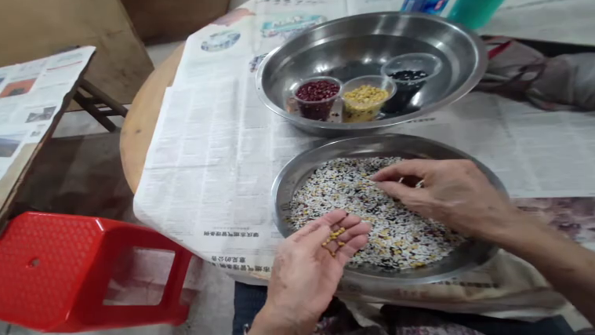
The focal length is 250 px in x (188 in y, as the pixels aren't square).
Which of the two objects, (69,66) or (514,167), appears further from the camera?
(69,66)

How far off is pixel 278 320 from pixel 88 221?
49.1cm

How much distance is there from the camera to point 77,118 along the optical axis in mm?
1317

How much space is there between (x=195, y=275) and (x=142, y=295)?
231 millimetres

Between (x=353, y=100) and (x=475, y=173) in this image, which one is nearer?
(x=475, y=173)

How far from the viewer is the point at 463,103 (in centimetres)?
47.6

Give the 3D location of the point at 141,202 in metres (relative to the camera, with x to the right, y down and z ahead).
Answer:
(-0.262, 0.073, 0.372)

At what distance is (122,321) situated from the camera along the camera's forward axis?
0.418 metres

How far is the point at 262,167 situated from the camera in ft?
1.329

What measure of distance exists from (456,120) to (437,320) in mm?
352

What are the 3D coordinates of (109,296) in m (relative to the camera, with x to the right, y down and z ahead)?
(-0.677, 0.626, 0.689)

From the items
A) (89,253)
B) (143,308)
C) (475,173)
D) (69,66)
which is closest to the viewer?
(475,173)

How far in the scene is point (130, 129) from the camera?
48.6 cm

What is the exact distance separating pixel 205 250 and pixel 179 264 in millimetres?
453

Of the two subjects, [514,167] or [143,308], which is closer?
[514,167]

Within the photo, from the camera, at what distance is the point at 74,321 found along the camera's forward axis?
0.313m

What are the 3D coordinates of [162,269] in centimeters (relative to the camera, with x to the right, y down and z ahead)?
(-48.3, 49.7, 77.3)

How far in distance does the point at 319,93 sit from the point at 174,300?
0.785 meters

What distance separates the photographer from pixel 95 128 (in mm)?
1251

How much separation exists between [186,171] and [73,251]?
13.34 inches

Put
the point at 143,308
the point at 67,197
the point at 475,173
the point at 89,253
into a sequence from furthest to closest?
the point at 67,197 → the point at 143,308 → the point at 89,253 → the point at 475,173

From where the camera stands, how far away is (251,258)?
1.033 feet

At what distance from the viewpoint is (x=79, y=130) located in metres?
1.284
